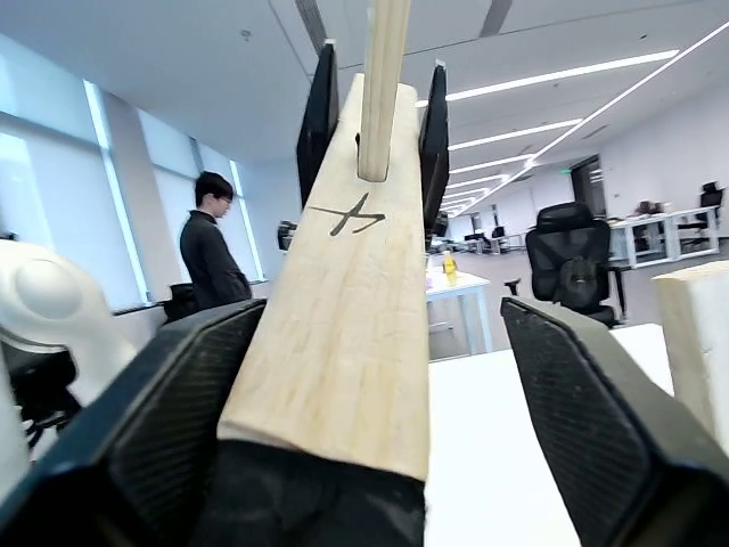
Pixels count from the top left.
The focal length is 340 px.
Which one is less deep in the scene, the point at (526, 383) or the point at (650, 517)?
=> The point at (650, 517).
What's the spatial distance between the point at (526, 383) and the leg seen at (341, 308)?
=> 5.0 cm.
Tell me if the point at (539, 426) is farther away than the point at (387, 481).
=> Yes.
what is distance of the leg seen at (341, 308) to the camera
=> 8.2 cm.
